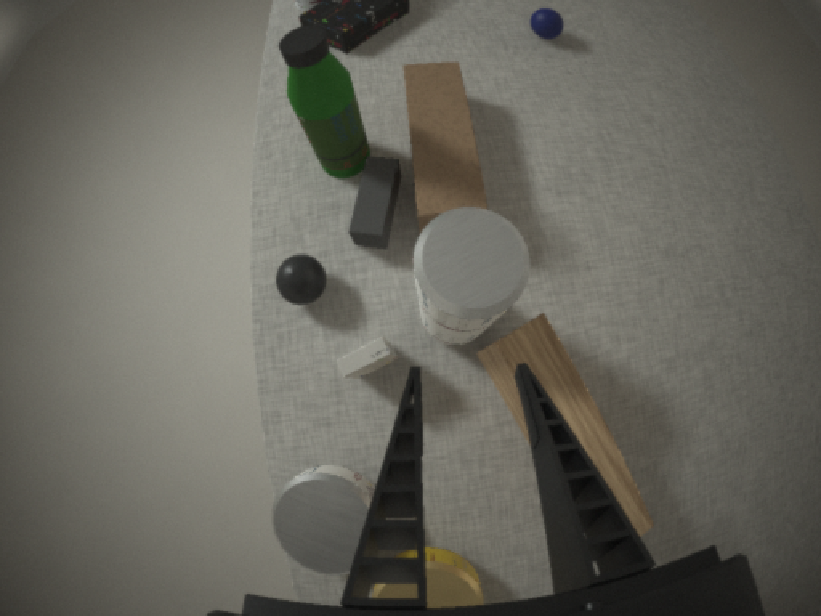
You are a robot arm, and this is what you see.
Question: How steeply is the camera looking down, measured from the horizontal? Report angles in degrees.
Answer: 79

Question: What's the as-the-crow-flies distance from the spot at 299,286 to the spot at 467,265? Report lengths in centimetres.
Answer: 14.8

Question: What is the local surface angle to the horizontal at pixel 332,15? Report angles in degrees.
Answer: 0

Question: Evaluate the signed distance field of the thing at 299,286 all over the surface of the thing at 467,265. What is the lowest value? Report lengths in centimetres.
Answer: 7.4

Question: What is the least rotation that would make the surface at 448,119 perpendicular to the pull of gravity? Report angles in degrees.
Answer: 0

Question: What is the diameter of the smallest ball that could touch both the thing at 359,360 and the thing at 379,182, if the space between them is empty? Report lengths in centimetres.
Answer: 7.7

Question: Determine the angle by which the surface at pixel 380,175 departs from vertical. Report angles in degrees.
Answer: 90

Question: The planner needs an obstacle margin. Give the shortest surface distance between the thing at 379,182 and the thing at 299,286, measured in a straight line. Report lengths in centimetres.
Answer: 3.1

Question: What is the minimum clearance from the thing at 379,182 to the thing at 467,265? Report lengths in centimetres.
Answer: 4.8

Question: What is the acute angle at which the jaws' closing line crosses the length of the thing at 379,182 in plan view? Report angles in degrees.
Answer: 80

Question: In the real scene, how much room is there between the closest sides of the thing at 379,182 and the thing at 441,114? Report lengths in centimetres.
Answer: 1.1

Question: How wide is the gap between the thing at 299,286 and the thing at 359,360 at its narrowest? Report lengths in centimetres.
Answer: 5.4

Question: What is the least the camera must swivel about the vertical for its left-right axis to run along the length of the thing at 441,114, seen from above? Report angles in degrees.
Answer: 86

